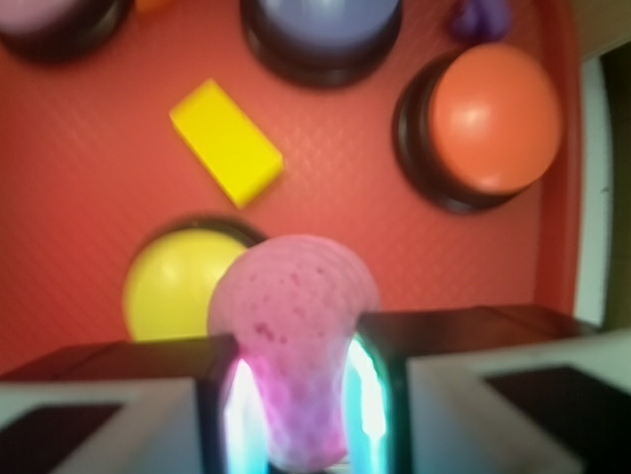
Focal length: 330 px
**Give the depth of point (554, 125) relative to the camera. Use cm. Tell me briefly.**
The depth is 16.8 centimeters.

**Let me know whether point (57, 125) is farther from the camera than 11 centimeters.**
Yes.

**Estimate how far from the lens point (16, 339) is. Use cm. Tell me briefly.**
Estimated at 17.3 centimeters.

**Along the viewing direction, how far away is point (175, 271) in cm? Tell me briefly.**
Its depth is about 15.7 centimeters.

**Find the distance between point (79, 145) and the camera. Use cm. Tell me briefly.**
Roughly 17.5 centimeters.

